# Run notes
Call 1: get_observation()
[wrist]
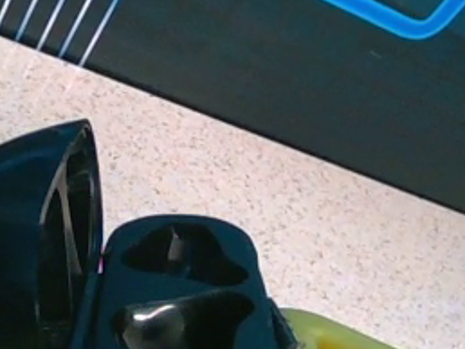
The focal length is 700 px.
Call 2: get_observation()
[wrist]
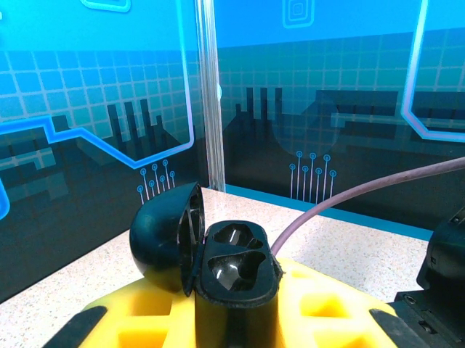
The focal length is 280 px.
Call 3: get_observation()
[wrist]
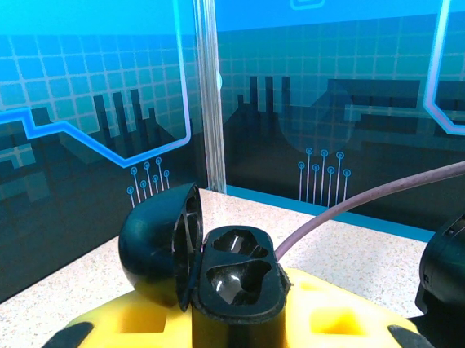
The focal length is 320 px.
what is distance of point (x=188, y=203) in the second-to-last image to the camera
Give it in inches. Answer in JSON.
{"estimate_in": 3.0}
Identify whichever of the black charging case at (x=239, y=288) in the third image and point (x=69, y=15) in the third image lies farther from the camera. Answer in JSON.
{"estimate": "point (x=69, y=15) in the third image"}
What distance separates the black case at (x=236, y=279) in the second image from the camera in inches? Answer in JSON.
{"estimate_in": 3.0}
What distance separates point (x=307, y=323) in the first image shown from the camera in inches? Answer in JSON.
{"estimate_in": 3.3}
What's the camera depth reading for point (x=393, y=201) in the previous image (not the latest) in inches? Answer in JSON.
{"estimate_in": 25.8}
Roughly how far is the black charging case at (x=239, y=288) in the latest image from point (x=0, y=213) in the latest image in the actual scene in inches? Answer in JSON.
{"estimate_in": 22.0}
